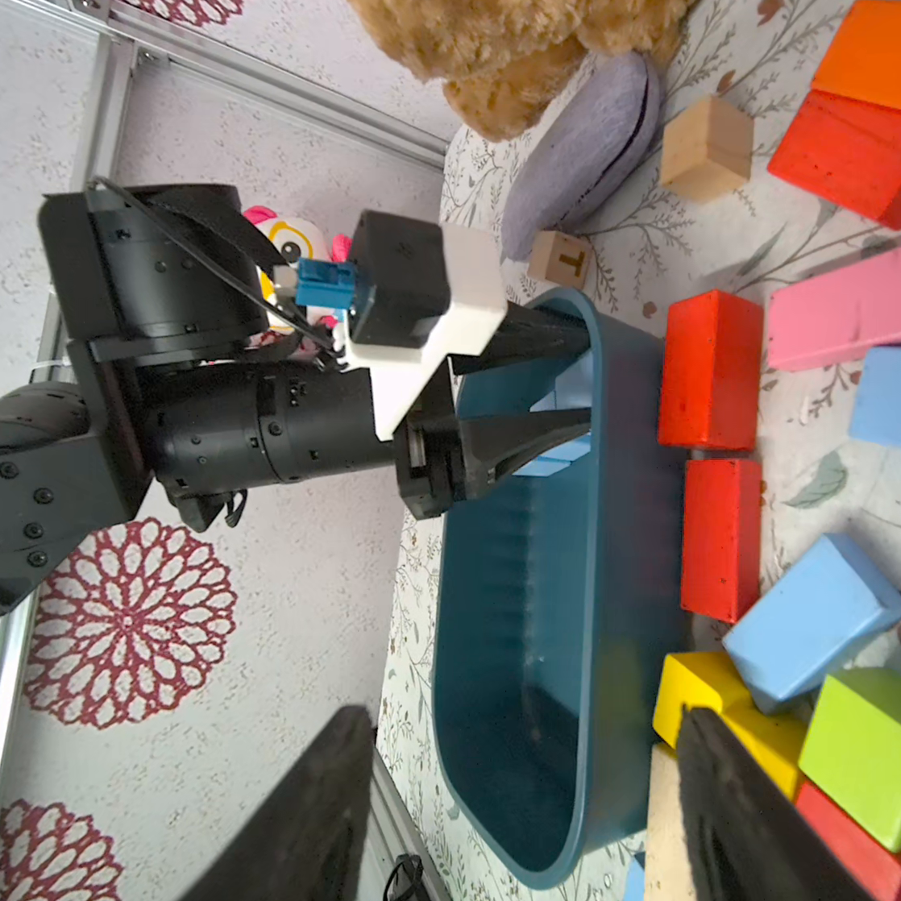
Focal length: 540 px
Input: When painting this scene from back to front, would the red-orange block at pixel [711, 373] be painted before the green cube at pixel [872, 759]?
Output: Yes
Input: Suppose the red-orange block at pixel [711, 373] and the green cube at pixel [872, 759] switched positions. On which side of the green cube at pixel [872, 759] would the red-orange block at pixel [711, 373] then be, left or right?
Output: Right
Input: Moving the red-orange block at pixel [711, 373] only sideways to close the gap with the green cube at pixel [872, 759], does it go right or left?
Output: Right
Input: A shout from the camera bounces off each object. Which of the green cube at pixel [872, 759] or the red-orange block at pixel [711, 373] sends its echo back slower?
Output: The red-orange block
